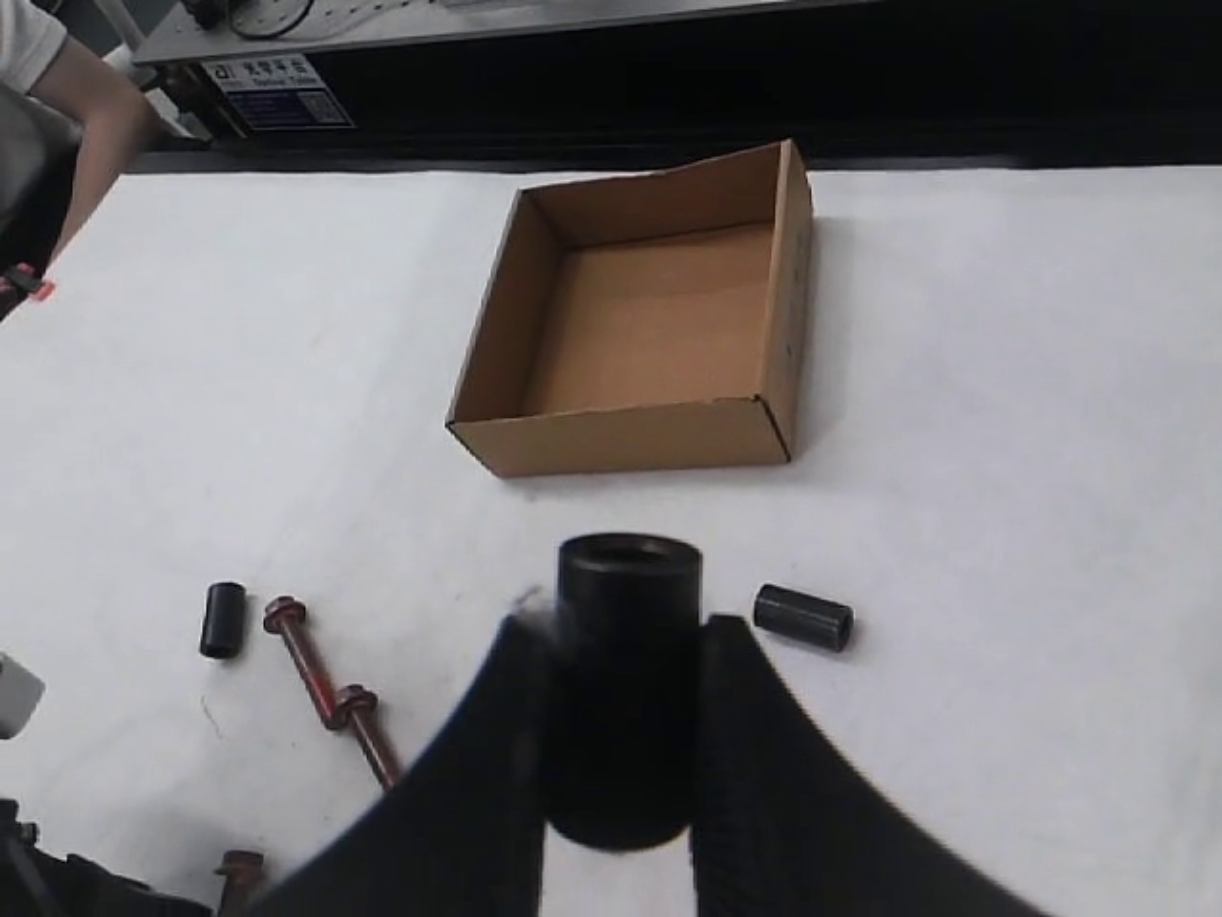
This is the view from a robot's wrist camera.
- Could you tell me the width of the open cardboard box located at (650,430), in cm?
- 15.8 cm
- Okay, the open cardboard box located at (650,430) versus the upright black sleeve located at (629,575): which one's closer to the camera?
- the upright black sleeve
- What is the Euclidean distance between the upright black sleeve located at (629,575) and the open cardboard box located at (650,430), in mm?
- 285 mm
